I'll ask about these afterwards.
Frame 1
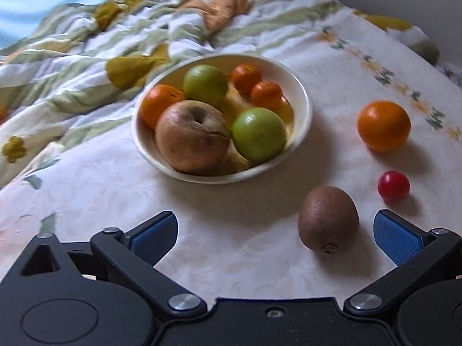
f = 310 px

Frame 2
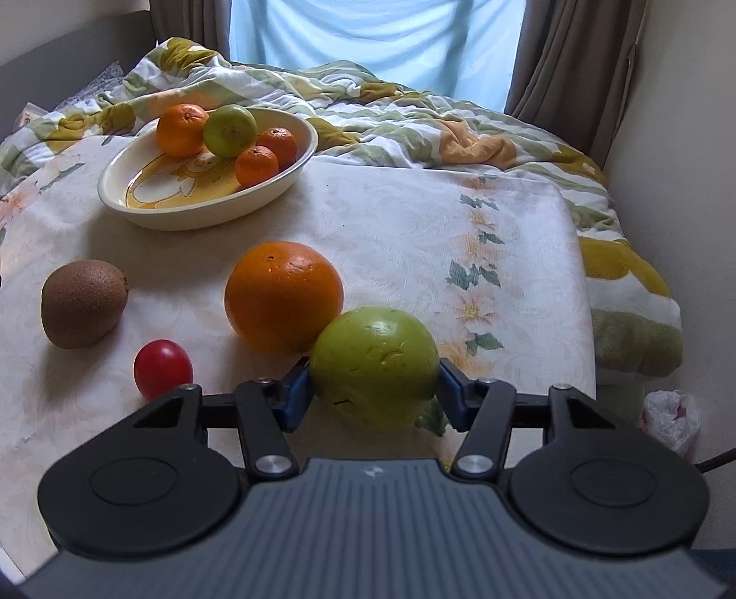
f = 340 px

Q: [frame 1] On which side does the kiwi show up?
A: Right
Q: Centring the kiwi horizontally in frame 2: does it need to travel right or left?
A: Right
